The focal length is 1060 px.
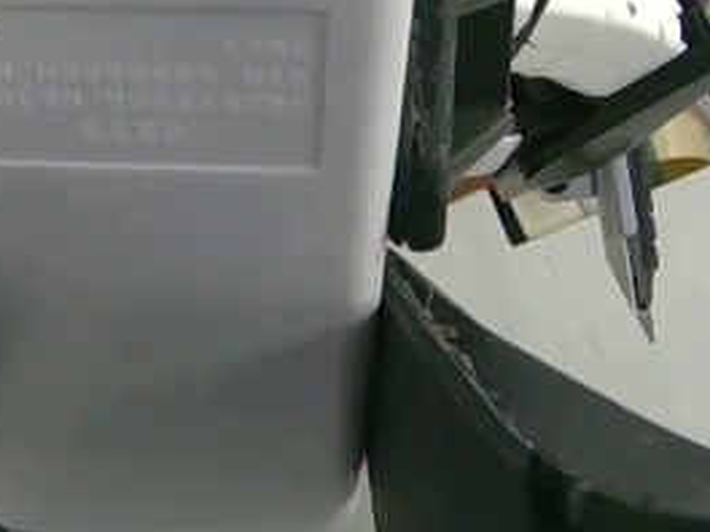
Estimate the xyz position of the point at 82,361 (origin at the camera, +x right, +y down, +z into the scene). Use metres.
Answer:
(-0.032, 0.011, 0.124)

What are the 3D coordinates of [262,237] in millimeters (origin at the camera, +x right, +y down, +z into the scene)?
(-10, -3, 112)

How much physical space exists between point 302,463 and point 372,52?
5.8 centimetres

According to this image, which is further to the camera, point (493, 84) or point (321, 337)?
point (493, 84)

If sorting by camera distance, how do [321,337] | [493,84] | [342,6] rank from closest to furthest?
[342,6] < [321,337] < [493,84]

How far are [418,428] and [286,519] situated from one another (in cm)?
4.4

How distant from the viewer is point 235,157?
0.10 metres

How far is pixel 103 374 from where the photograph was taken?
0.411 feet

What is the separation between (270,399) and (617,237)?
2.061ft

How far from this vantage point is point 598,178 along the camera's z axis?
2.340 ft

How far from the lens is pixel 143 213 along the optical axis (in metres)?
0.11

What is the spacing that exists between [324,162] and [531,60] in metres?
0.39

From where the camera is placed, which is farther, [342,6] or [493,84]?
[493,84]

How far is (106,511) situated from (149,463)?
0.042 ft

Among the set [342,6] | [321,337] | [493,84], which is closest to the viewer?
[342,6]

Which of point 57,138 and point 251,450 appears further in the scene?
point 251,450

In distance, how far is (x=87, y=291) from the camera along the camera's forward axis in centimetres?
11.7

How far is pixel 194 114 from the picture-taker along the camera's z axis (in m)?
0.10

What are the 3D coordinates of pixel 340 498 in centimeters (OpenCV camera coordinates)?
(-0.2, 2.9, 14.1)

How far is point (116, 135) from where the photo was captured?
103mm

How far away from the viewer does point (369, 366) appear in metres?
0.13

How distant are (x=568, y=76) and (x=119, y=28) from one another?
420mm

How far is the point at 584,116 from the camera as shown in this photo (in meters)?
0.53
